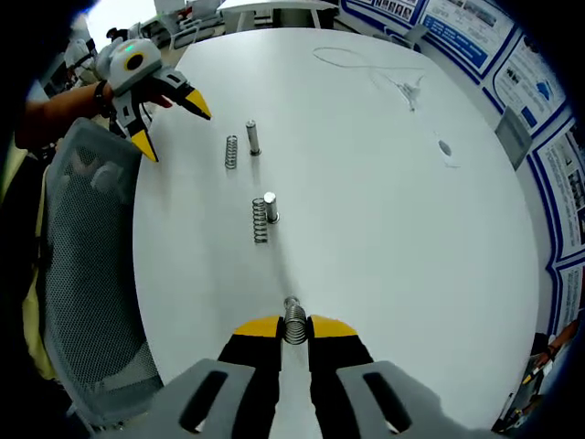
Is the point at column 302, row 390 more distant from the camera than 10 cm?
yes

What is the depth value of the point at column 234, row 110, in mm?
278

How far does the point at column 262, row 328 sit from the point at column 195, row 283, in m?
0.157

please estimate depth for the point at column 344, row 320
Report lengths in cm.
20.3

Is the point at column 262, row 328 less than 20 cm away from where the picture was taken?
yes

